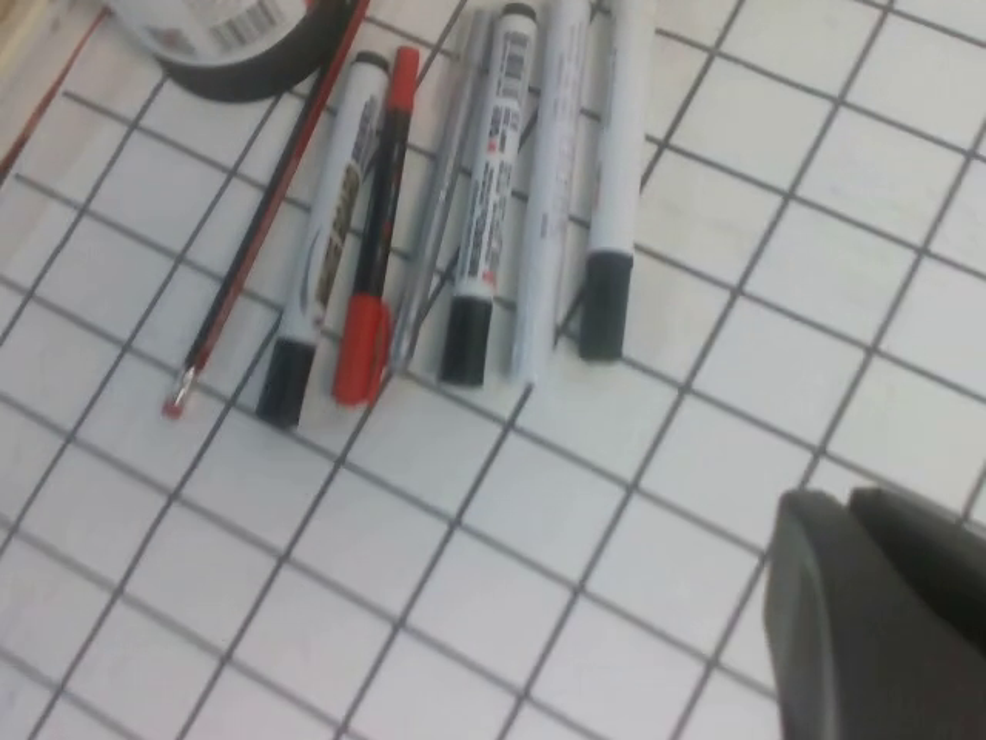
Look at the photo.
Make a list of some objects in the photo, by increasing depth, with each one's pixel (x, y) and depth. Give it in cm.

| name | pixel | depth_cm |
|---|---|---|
| white marker | [609, 267] | 32.6 |
| white marker | [546, 227] | 33.5 |
| red and black marker | [365, 343] | 33.6 |
| white marker | [498, 130] | 34.4 |
| white and black container | [217, 50] | 34.5 |
| white marker | [352, 141] | 35.3 |
| clear plastic pen | [469, 62] | 36.2 |

